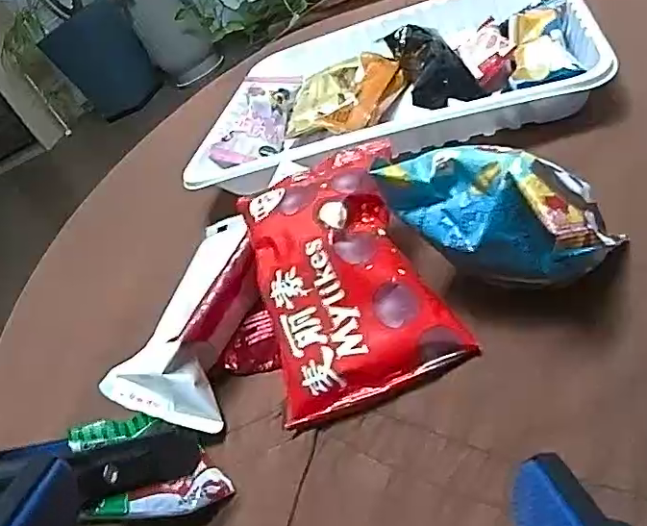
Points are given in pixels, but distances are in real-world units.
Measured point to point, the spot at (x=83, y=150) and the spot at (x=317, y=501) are 2.76 meters apart.
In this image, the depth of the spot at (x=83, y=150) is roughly 2.63 meters.
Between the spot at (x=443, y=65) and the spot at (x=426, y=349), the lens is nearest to the spot at (x=426, y=349).
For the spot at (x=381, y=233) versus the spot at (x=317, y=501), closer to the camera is the spot at (x=317, y=501).
